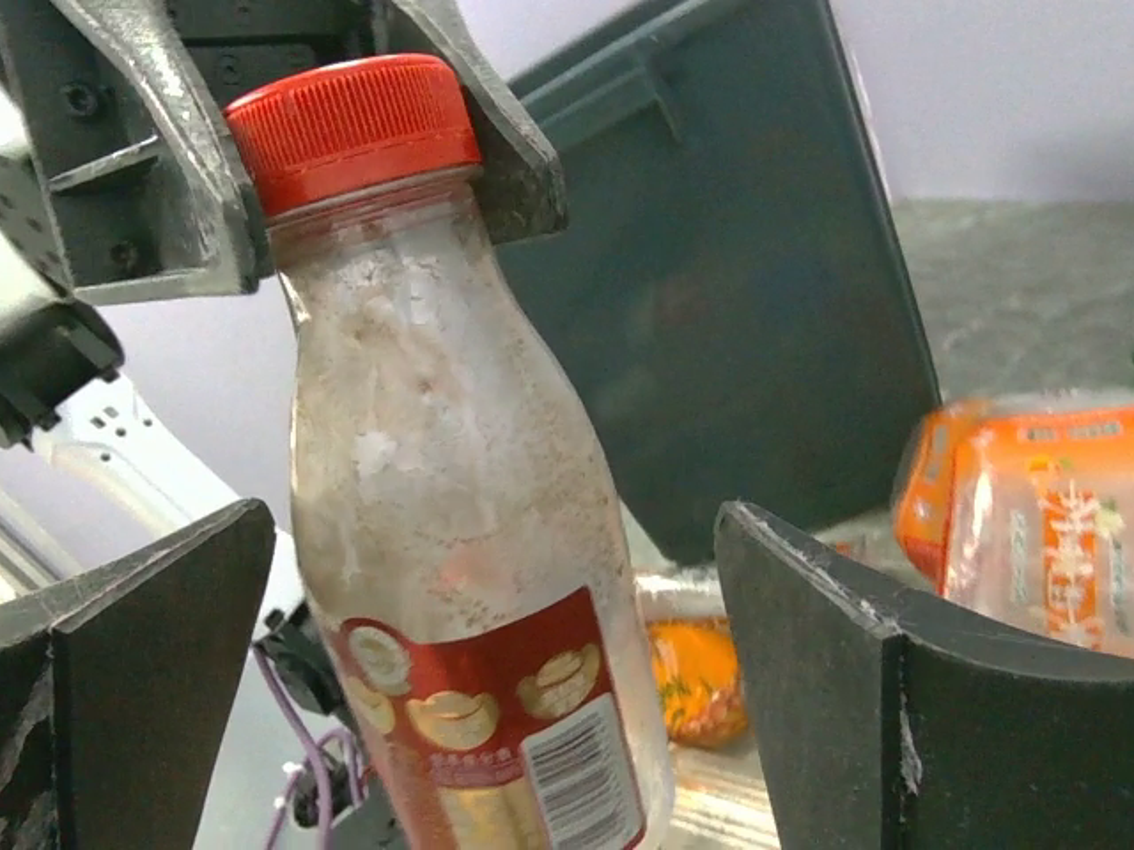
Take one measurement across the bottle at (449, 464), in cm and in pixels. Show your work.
Real span ≈ 5.1 cm
Endpoints: (292, 497), (594, 435)
Span in the image = sqrt((594 - 292)^2 + (497 - 435)^2) = 308 px
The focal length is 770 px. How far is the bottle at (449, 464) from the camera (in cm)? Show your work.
Depth = focal length * real span / span in the image = 770 * 5.1 / 308 = 12.7 cm
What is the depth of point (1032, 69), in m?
0.676
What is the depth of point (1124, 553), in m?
0.310
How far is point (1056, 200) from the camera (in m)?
0.718
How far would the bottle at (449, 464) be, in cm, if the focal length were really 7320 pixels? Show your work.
Depth = focal length * real span / span in the image = 7320 * 5.1 / 308 = 121.2 cm
